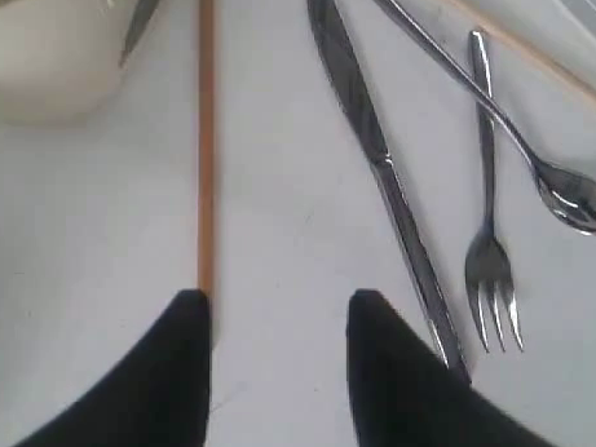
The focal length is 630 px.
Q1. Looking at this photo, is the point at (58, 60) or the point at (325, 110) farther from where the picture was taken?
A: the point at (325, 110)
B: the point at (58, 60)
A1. A

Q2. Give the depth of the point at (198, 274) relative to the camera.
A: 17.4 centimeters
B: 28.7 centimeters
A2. B

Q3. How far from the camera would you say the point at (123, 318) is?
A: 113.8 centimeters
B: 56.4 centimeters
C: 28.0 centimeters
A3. C

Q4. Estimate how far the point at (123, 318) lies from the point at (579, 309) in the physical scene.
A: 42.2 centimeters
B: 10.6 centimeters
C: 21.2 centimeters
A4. C

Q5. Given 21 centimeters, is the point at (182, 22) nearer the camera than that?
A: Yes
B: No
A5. B

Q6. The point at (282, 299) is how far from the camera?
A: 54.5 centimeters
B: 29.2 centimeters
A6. B

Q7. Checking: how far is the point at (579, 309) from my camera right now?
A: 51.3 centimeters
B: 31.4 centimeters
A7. B

